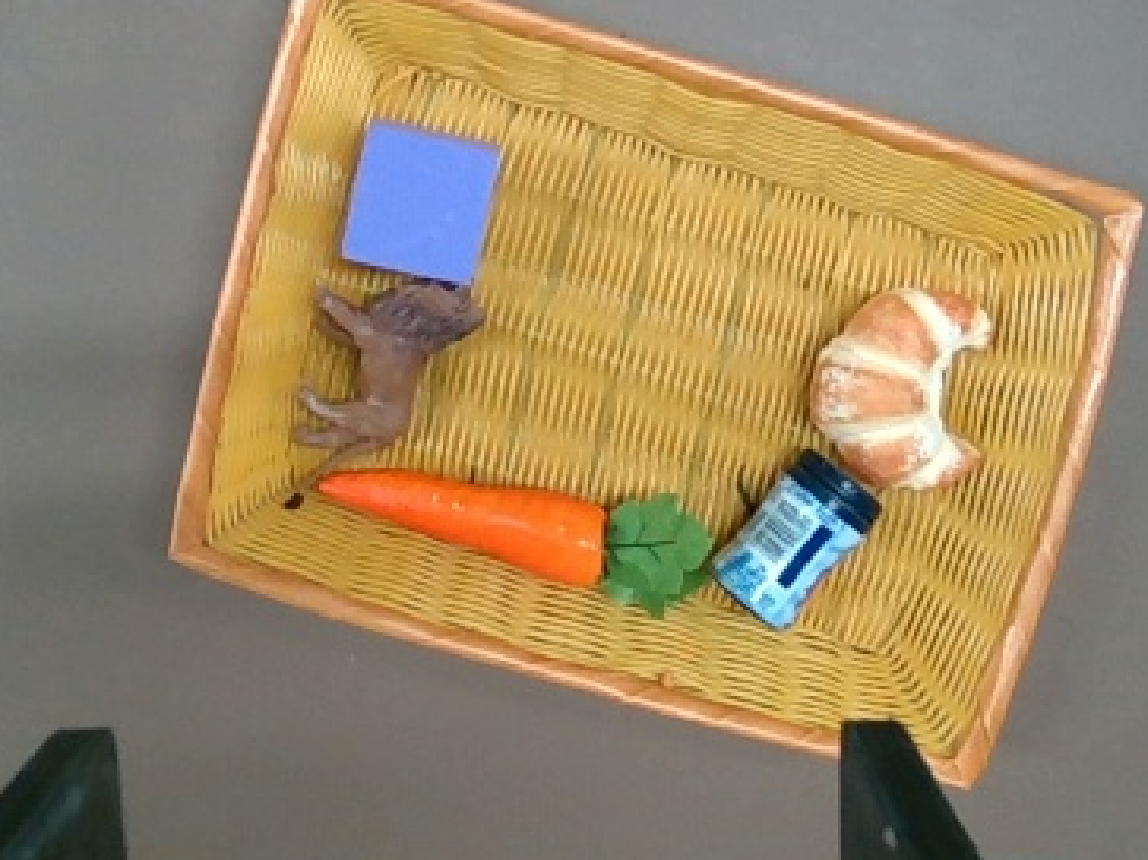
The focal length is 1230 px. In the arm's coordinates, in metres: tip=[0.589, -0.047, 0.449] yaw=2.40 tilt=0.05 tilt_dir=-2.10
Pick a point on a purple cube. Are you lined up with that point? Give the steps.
Purple cube: at (422, 194)
Where the gripper would land: (547, 361)
Error right in the picture ≈ -0.052 m
Error up in the picture ≈ 0.081 m
Picture right, in the arm's axes = (cos(yaw), sin(yaw)) = (cos(2.40), sin(2.40)) = (-0.737, 0.675)
Picture up, in the arm's axes = (-sin(yaw), cos(yaw)) = (-0.675, -0.737)
Move = error right × picture right + error up × picture up = -0.052 × (-0.737, 0.675) + 0.081 × (-0.675, -0.737) = (-0.016, -0.095) m
New position = tip + move = (0.589, -0.047) + (-0.016, -0.095) = (0.573, -0.142) m
Length of the move = √((-0.016)² + (-0.095)²) = 0.096 m
Lined up (within 0.02 m)? 0.096 ≥ 0.02, so no
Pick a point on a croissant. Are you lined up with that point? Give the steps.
Croissant: at (880, 377)
Where the gripper would land: (547, 361)
Error right in the picture ≈ 0.153 m
Error up in the picture ≈ -0.005 m
Picture right, in the arm's axes = (cos(yaw), sin(yaw)) = (cos(2.40), sin(2.40)) = (-0.737, 0.675)
Picture up, in the arm's axes = (-sin(yaw), cos(yaw)) = (-0.675, -0.737)
Move = error right × picture right + error up × picture up = 0.153 × (-0.737, 0.675) + (-0.005) × (-0.675, -0.737) = (-0.109, 0.107) m
New position = tip + move = (0.589, -0.047) + (-0.109, 0.107) = (0.480, 0.060) m
Length of the move = √((-0.109)² + 0.107²) = 0.153 m
Lined up (within 0.02 m)? 0.153 ≥ 0.02, so no
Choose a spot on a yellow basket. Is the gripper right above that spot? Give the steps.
Yellow basket: at (697, 219)
Where the gripper would land: (547, 361)
Error right in the picture ≈ 0.073 m
Error up in the picture ≈ 0.068 m
Picture right, in the arm's axes = (cos(yaw), sin(yaw)) = (cos(2.40), sin(2.40)) = (-0.737, 0.675)
Picture up, in the arm's axes = (-sin(yaw), cos(yaw)) = (-0.675, -0.737)
Move = error right × picture right + error up × picture up = 0.073 × (-0.737, 0.675) + 0.068 × (-0.675, -0.737) = (-0.100, -0.001) m
New position = tip + move = (0.589, -0.047) + (-0.100, -0.001) = (0.489, -0.048) m
Length of the move = √((-0.100)² + (-0.001)²) = 0.100 m
Lined up (within 0.02 m)? 0.100 ≥ 0.02, so no
